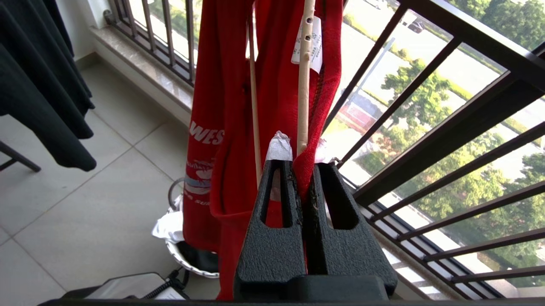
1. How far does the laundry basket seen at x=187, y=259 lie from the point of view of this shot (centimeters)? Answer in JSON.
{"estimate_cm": 97.8}
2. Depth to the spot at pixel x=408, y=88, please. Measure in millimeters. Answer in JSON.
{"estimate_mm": 737}
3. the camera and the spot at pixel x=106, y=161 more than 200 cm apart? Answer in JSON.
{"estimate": false}
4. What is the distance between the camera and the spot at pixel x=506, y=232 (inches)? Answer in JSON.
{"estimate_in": 31.6}
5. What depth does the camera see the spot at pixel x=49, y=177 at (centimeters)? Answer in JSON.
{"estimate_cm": 127.3}
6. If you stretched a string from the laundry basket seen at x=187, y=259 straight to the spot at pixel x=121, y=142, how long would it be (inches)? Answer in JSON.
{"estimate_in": 30.8}
